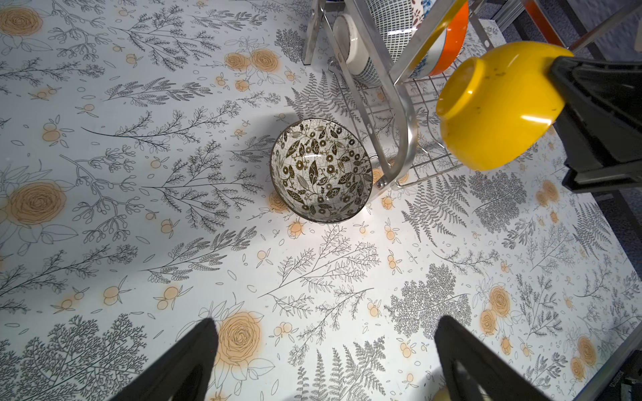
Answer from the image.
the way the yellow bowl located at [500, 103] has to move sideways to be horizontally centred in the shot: left.
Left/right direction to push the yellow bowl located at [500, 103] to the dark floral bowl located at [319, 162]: left.
